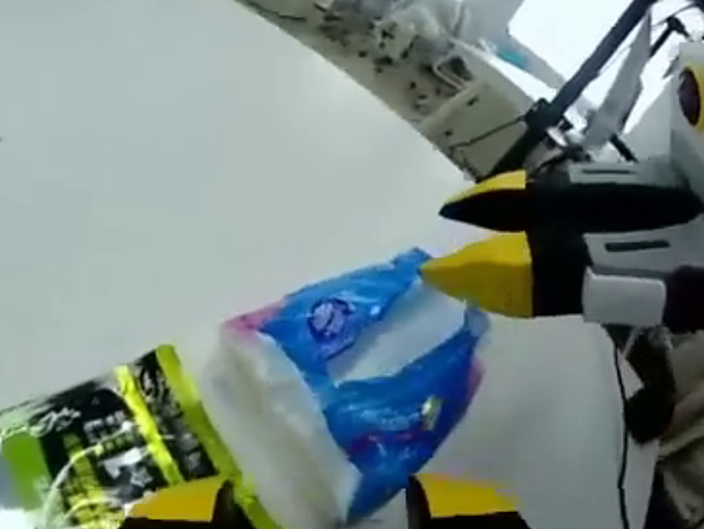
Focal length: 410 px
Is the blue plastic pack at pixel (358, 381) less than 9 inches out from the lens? yes
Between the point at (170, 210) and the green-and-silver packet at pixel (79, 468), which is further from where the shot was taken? point at (170, 210)
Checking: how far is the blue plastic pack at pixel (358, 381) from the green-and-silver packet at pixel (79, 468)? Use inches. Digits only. 4.8
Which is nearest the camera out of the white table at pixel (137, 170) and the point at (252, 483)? point at (252, 483)
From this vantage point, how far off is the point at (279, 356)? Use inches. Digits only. 6.0
